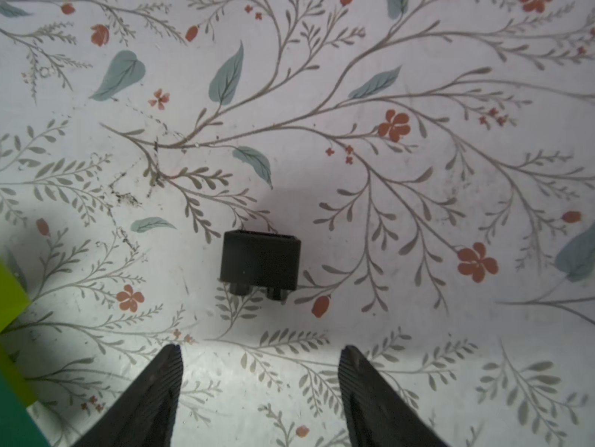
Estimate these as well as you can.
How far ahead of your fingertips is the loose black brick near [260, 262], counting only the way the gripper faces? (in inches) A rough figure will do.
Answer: Approx. 1 inch.
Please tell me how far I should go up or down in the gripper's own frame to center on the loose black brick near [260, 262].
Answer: Shift 2.5 cm up.
